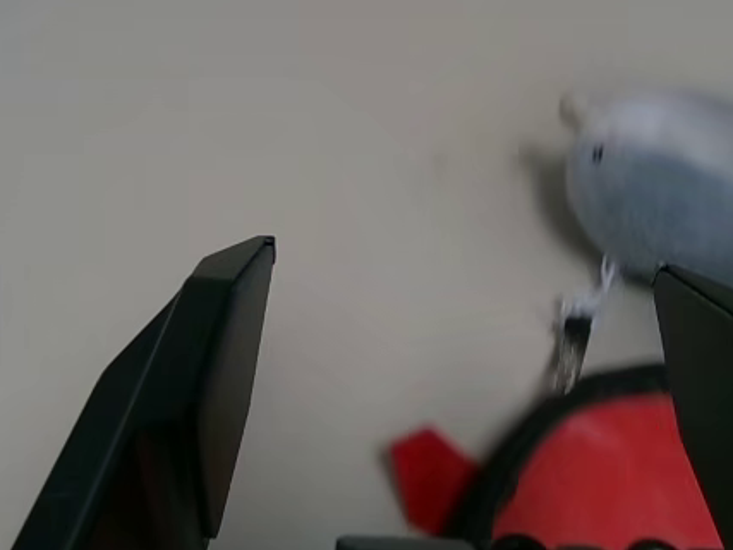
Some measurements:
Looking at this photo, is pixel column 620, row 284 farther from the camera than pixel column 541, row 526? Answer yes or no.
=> yes
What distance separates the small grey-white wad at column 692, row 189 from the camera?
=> about 229 millimeters
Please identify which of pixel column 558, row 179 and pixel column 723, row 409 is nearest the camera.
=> pixel column 723, row 409
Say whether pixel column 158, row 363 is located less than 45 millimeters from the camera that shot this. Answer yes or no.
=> no
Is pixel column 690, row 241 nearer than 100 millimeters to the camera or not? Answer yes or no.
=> no
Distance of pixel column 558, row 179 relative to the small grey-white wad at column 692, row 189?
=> about 71 millimeters
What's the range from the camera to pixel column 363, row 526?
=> about 209 millimeters
